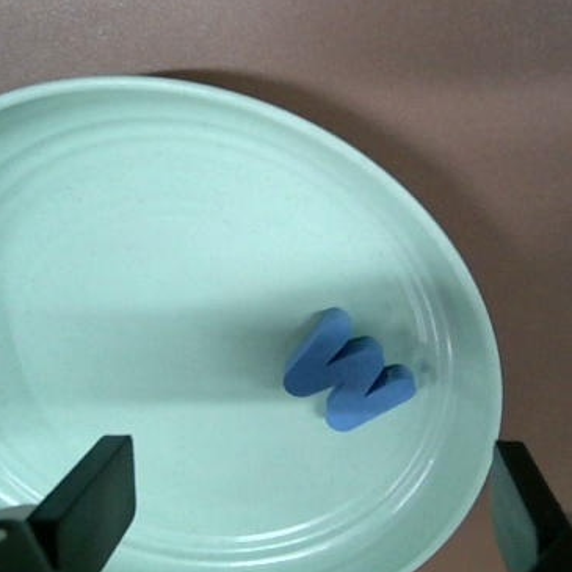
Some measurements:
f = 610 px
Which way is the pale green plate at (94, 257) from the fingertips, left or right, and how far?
0.071 m left.
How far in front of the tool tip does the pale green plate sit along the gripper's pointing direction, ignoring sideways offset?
0.031 m.
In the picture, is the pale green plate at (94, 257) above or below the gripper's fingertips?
Above.
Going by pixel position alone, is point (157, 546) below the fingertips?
Yes.
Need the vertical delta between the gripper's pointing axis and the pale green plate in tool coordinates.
0.055 m up.
